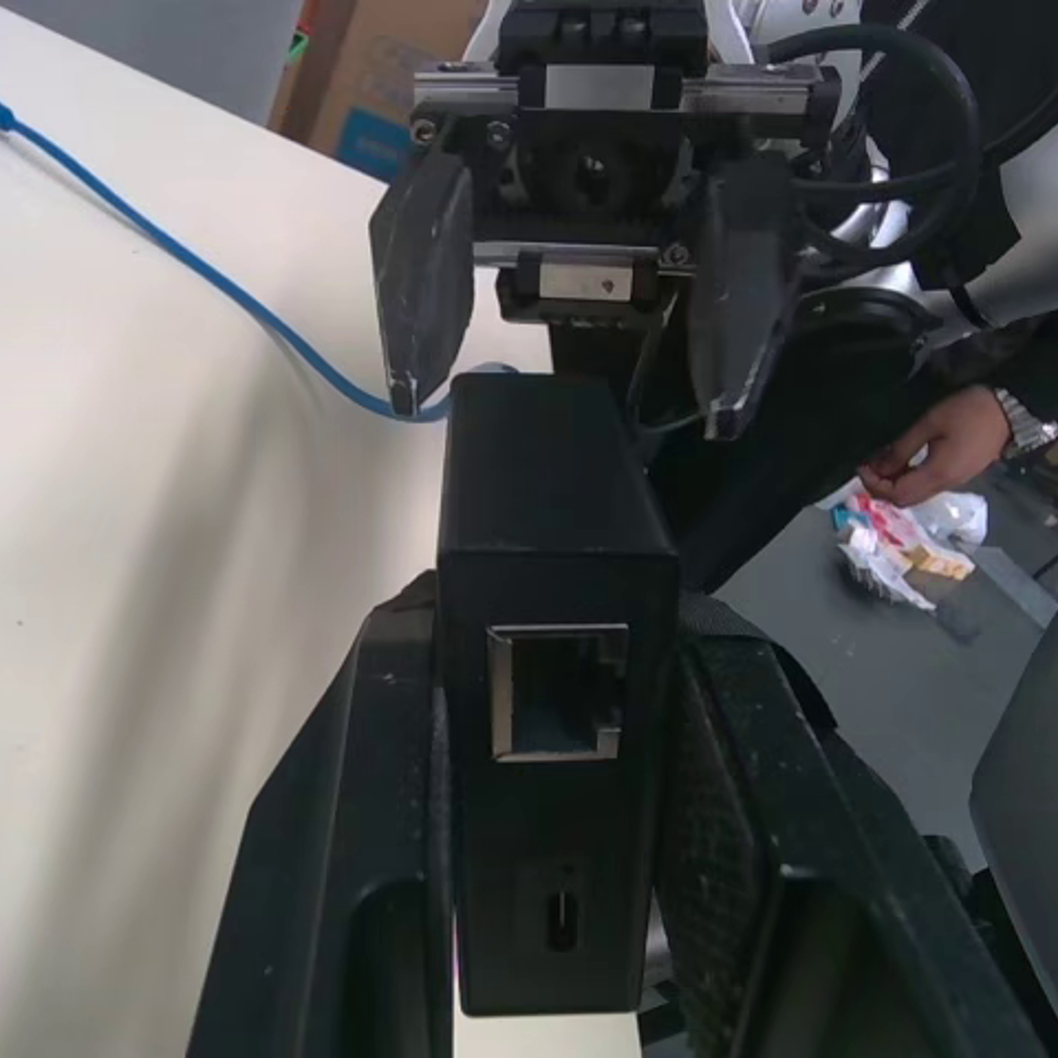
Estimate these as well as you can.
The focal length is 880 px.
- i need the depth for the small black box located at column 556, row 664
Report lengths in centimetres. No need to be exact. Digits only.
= 7
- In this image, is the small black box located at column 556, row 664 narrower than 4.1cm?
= Yes
